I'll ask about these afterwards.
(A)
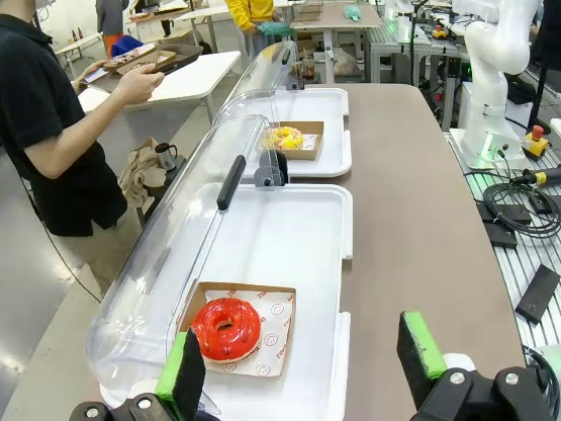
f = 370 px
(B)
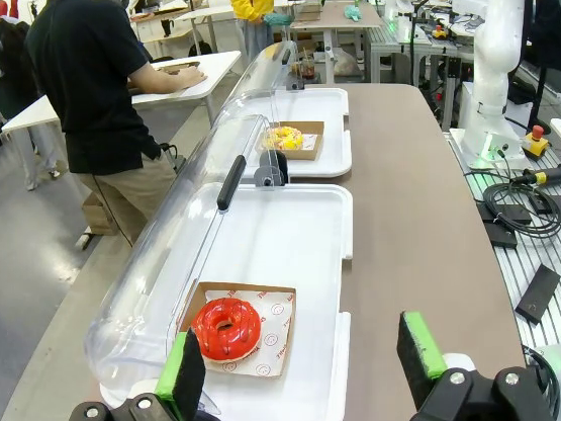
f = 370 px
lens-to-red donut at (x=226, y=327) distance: 45.3 cm
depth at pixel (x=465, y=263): 52.9 cm
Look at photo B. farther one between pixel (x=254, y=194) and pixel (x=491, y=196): pixel (x=491, y=196)
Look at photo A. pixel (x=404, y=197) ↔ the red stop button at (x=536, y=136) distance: 68.8 cm
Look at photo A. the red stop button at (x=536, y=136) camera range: 95.6 cm
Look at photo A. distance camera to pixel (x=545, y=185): 86.0 cm
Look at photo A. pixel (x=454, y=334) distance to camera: 43.8 cm
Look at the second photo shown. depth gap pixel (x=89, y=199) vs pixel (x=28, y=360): 56.4 cm
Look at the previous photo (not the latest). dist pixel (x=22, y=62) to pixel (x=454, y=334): 82.4 cm
